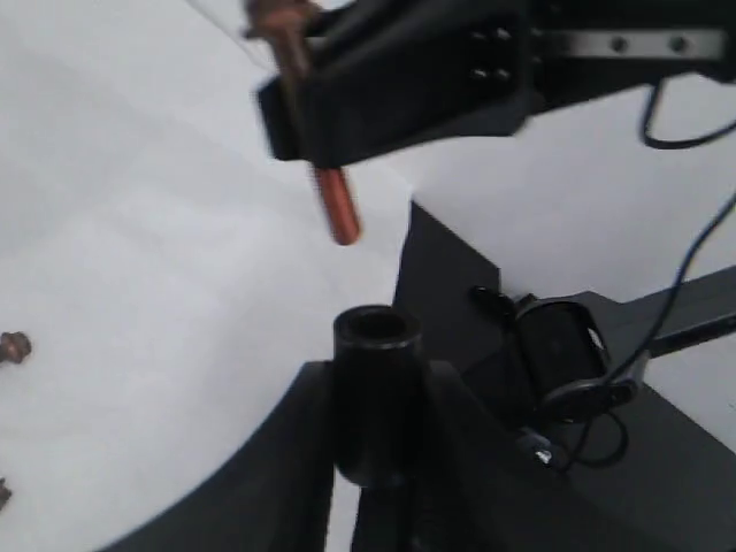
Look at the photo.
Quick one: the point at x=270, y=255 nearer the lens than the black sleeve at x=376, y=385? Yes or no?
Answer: No.
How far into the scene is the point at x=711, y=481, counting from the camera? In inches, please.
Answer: 31.3 inches.
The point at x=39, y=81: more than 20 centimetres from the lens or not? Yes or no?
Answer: Yes.
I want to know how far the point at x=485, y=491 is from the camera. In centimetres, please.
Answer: 7.1 centimetres.
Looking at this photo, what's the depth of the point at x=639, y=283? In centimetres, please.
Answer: 73.9 centimetres.
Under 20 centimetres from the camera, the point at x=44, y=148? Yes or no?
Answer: No.
